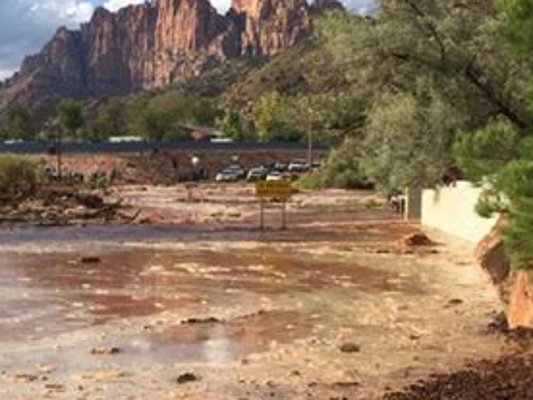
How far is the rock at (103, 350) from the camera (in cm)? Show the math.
Edges: (89, 351), (120, 350)
Actual span ≈ 40.1 cm
Span in pixels = sqrt((120 - 89)^2 + (351 - 350)^2) = 31 px
Focal length ≈ 1140 px
Distance from the camera = focal length * actual span / span in pixels = 1140 * 40.1 / 31 = 1474.6 cm
